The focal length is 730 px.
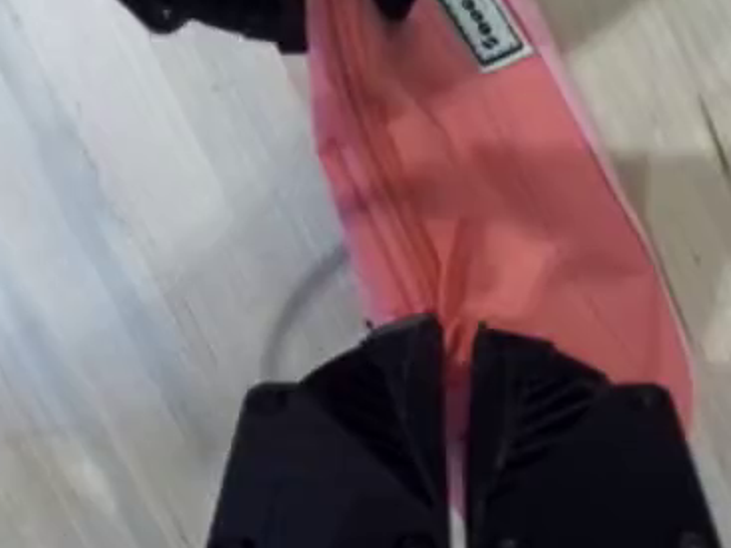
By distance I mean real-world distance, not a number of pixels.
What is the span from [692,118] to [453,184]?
10.2 centimetres

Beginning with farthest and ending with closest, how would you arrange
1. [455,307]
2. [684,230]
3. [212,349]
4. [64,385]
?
[64,385]
[212,349]
[684,230]
[455,307]

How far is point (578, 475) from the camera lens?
0.125m

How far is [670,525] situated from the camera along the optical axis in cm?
11.2

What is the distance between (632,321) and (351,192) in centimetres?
9.7

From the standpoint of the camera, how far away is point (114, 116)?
1.028 feet

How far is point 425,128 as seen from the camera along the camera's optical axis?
8.70 inches

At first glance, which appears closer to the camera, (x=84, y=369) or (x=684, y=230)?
(x=684, y=230)

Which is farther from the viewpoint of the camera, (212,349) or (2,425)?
(2,425)

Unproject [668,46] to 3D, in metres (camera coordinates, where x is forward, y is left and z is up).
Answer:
(0.253, -0.109, 0.082)

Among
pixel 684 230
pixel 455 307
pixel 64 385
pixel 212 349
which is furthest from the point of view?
pixel 64 385

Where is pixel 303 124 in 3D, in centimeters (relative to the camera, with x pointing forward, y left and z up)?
(29.3, 2.3, 5.9)

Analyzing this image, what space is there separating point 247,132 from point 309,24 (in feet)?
0.314

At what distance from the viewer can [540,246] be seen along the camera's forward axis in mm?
225

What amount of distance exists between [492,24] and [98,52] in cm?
16.8

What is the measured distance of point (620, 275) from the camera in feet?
0.742

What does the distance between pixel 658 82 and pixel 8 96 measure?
261 mm

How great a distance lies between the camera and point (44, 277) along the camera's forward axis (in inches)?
13.14

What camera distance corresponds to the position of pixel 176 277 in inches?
12.51

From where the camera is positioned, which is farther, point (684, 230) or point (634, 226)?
point (684, 230)

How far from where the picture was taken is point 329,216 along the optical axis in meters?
0.296

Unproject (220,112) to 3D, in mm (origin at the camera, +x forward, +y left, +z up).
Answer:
(301, 57, 64)

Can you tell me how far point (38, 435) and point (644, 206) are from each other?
28.2 cm
